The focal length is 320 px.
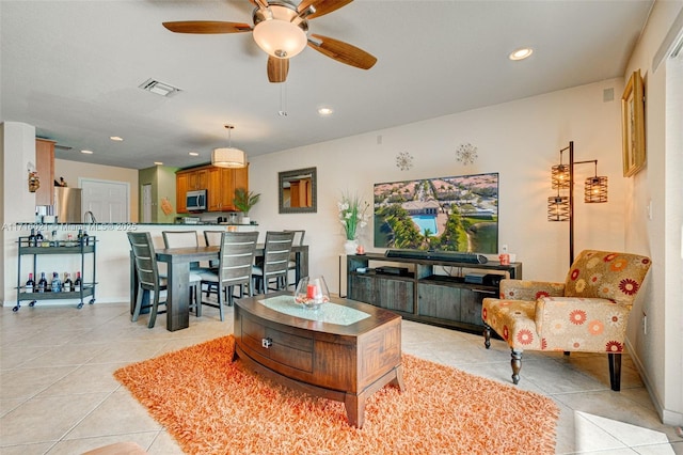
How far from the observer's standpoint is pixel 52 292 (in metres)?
4.12

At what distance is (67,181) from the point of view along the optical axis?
21.6 feet

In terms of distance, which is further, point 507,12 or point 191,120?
point 191,120

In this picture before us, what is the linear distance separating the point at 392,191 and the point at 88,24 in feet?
10.7

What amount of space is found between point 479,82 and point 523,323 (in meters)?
2.17

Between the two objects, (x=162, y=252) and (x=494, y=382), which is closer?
(x=494, y=382)

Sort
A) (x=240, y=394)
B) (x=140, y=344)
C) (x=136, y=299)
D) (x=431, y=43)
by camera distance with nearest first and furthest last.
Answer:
(x=240, y=394) < (x=431, y=43) < (x=140, y=344) < (x=136, y=299)

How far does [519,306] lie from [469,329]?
0.83 meters

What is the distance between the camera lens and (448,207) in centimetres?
374

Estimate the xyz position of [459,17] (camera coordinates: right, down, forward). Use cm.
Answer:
(75, -134, 207)

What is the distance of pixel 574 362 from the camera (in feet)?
8.21

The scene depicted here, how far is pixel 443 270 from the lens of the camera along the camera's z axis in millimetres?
3805

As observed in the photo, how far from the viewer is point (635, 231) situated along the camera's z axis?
2527 mm

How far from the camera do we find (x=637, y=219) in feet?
8.11

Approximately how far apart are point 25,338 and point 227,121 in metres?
3.01

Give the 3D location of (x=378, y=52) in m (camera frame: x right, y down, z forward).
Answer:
(0.28, -1.34, 2.50)

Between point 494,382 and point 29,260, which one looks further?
point 29,260

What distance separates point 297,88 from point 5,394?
3.10m

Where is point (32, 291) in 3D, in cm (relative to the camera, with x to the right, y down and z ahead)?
(-390, 80, 410)

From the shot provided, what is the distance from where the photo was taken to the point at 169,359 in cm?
249

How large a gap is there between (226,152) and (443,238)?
112 inches

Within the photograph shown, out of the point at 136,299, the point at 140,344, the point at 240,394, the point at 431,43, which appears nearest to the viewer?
the point at 240,394

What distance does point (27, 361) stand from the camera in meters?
2.50
